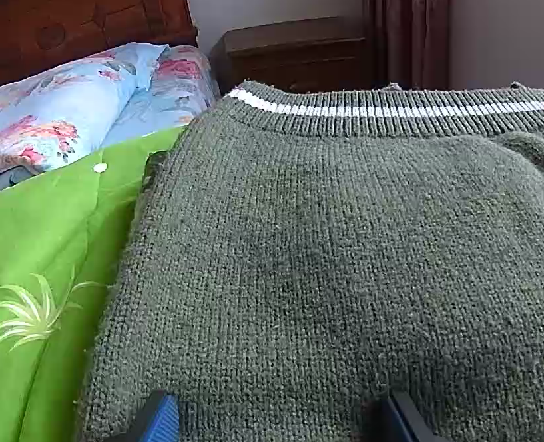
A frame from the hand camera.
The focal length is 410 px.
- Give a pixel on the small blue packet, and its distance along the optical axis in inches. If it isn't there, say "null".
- null
- Where in the image do you see a nightstand, and how far from the camera (in inches)? If it isn't there, say "null".
- (296, 50), 51 inches
- Tell me the distance from the viewpoint to the spot at pixel (14, 301). Use inches. Roughly is fine. Tell me briefly.
- Around 7 inches.
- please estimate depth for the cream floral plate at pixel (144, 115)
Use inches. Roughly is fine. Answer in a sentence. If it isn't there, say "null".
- null
- Give the pixel coordinates of a carved wooden headboard. If it isn't there, say "null".
- (40, 3)
